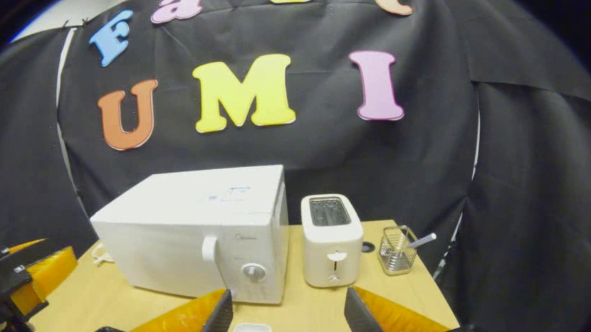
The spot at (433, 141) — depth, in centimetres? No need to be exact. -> 78 centimetres.
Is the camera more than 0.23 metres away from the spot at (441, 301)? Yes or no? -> yes
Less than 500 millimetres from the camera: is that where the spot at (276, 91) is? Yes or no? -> no
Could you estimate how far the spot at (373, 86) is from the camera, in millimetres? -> Roughly 758 millimetres from the viewpoint.
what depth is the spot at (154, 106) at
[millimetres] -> I'd say 726 millimetres.
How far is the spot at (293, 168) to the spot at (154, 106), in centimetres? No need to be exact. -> It's about 60 centimetres.
